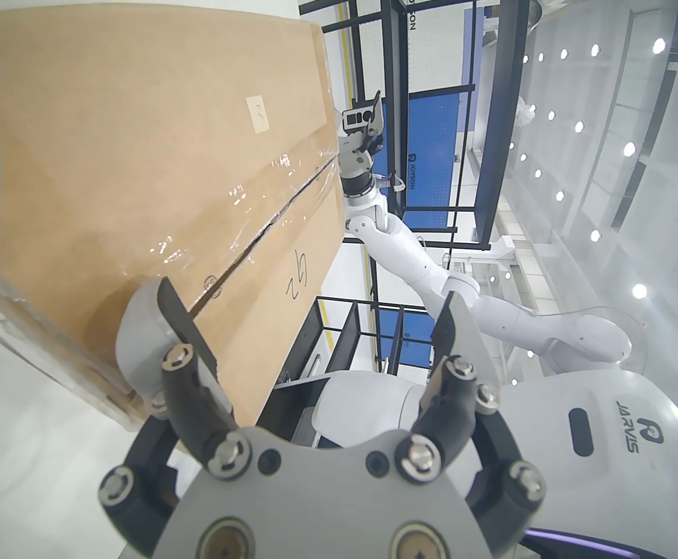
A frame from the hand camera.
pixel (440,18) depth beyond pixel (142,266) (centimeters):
181.0
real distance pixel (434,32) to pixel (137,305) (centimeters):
303.0
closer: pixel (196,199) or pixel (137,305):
pixel (137,305)
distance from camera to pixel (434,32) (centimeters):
198.4
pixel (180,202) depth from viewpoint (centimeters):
11.8
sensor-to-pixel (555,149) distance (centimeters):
400.1
